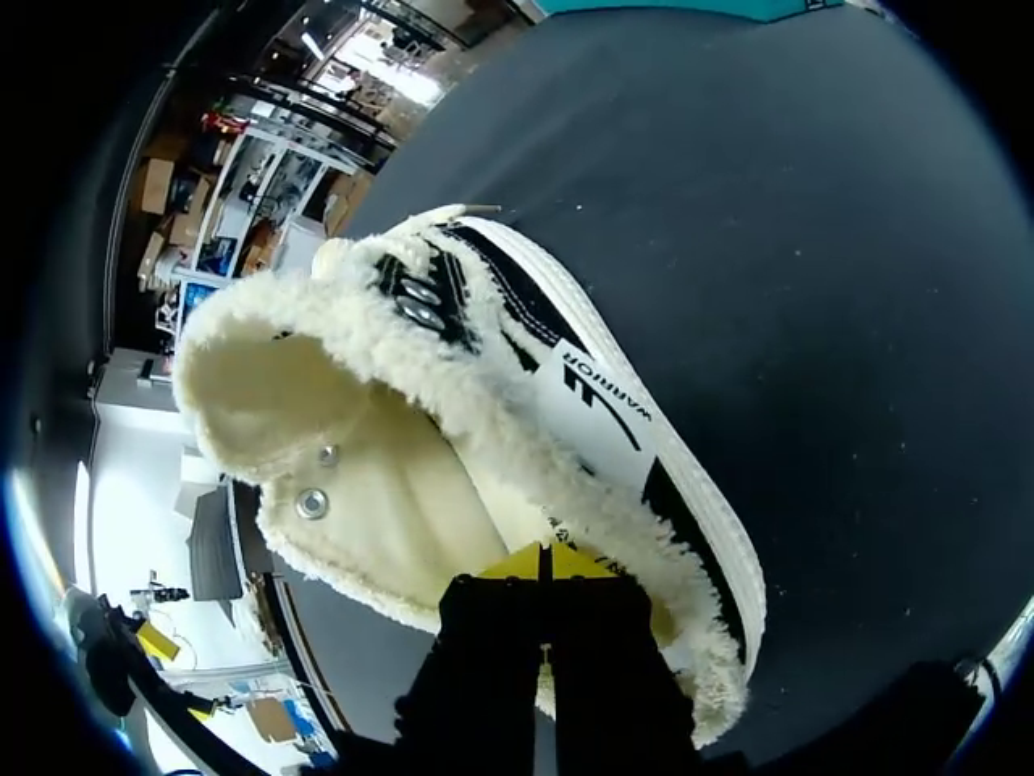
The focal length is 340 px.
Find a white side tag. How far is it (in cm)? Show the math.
Location: (584, 404)
Endpoints: (542, 364), (649, 467)
Span in the image = √((649 − 542)² + (467 − 364)²) = 149 px
Real span ≈ 3.4 cm
Distance from the camera = focal length × real span / span in the image = 340 × 3.4 / 149 = 7.8 cm
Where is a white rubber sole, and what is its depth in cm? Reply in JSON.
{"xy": [722, 529], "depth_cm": 7.4}
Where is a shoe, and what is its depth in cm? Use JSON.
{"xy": [432, 404], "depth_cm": 4.6}
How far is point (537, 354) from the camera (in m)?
0.09
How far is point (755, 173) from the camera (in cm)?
9.6
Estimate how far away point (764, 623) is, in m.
0.08
